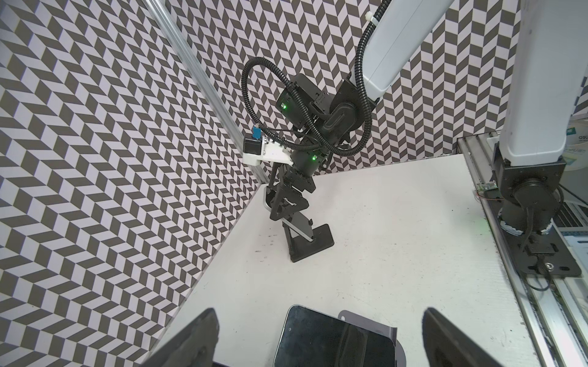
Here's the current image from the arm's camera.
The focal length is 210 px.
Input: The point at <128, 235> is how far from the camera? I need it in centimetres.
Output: 48.4 cm
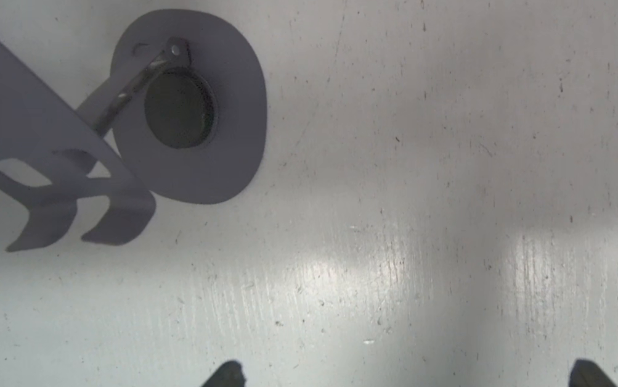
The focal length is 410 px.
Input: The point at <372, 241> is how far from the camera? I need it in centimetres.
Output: 18.3 cm
